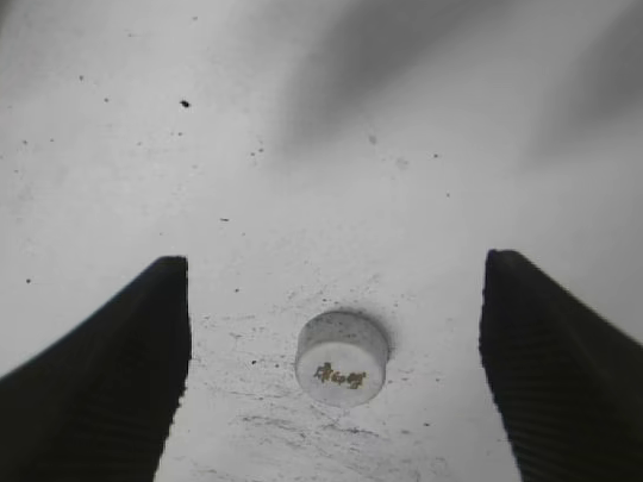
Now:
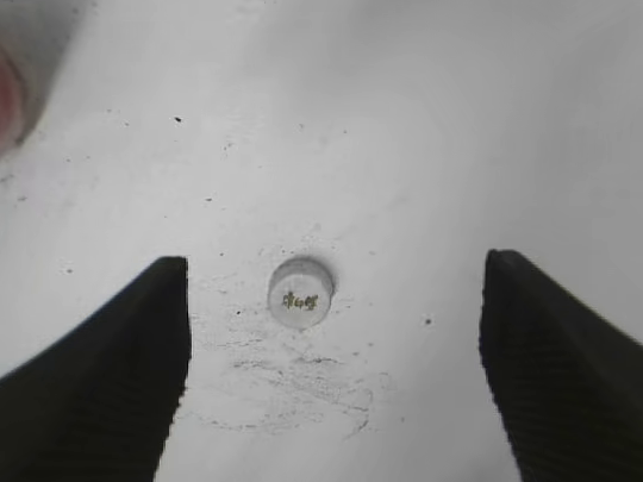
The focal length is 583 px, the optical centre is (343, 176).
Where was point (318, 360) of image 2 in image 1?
[354, 430]
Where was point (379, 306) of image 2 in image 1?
[448, 384]
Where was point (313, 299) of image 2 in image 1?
[359, 376]
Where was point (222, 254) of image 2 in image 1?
[237, 289]
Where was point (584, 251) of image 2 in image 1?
out of view
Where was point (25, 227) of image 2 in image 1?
out of view
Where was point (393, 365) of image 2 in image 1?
[454, 452]
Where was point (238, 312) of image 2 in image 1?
[254, 361]
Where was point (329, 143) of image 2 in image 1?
[413, 167]
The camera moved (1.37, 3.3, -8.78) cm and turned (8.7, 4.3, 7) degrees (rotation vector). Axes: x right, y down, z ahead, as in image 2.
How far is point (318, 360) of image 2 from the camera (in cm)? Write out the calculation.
Same point in image 1: (354, 430)
Lens distortion: small
Corrected for the turn = (354, 430) rotated by (-8.7, -4.3, -7) degrees = (349, 542)
Shift in y = 542 − 360 = 182 px
Pixels from centre = 542 − 176 = 366 px
Depth = (focal length × move down − pixels from centre × move ahead) / shift = (583 × 3.3 − 366 × (-8.78)) / 182 = (1923.9 − (-3213.48)) / 182 = 5137.38 / 182 = 28.2 cm
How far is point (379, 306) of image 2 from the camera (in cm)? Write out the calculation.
Same point in image 1: (448, 384)
Lens distortion: small
Corrected for the turn = (448, 384) rotated by (-8.7, -4.3, -7) degrees = (440, 474)
Shift in y = 474 − 306 = 168 px
Pixels from centre = 474 − 176 = 298 px
Depth = (focal length × move down − pixels from centre × move ahead) / shift = (583 × 3.3 − 298 × (-8.78)) / 168 = (1923.9 − (-2616.44)) / 168 = 4540.34 / 168 = 27.0 cm
